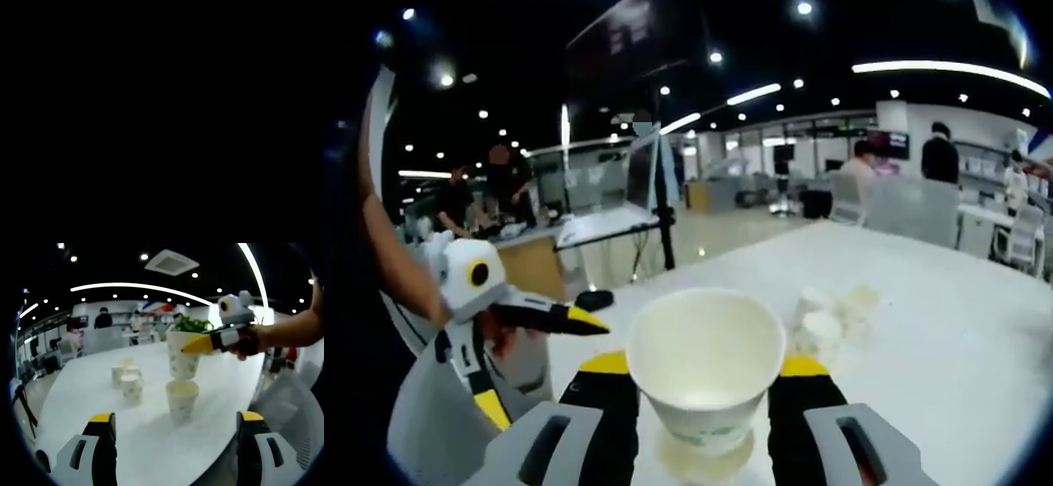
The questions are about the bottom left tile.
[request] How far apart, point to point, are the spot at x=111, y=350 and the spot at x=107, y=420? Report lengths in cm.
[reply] 115.0 cm
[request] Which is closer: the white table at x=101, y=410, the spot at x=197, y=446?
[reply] the spot at x=197, y=446
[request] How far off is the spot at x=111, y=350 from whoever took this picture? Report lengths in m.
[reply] 1.023 m
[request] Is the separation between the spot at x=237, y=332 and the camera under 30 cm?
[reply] yes
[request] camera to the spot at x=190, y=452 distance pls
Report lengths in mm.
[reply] 158 mm
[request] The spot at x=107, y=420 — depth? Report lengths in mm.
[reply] 79 mm
